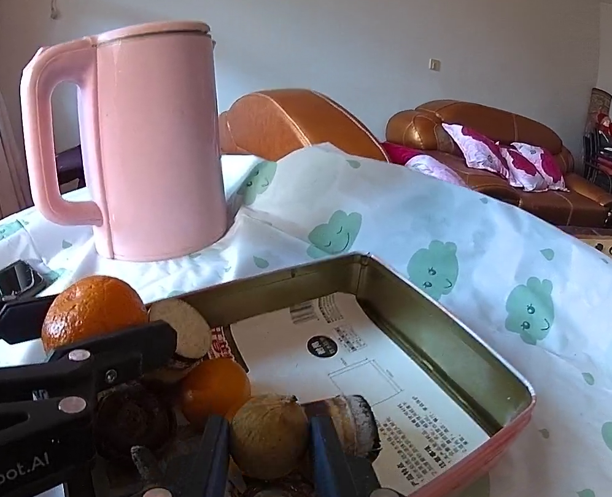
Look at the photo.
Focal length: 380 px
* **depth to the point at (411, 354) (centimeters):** 22.6
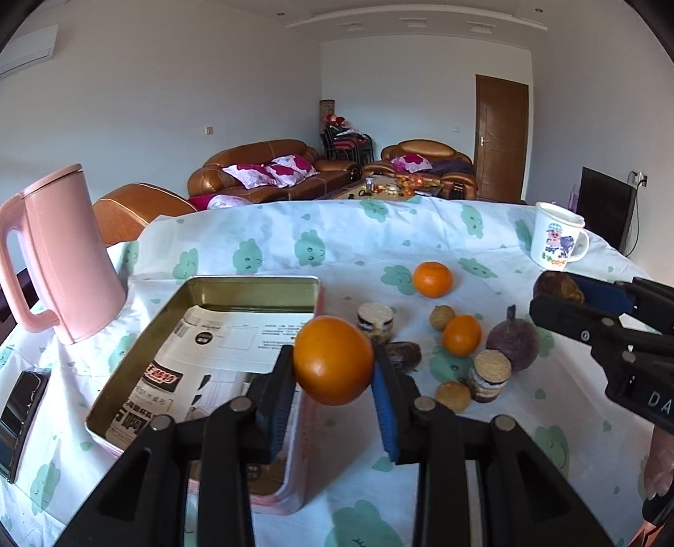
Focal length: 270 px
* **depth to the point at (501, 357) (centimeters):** 17.8
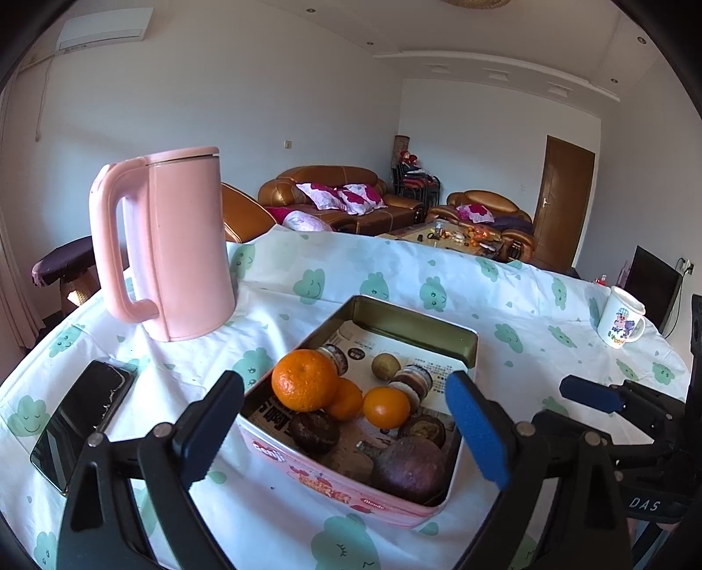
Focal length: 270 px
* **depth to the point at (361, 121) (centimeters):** 319.0
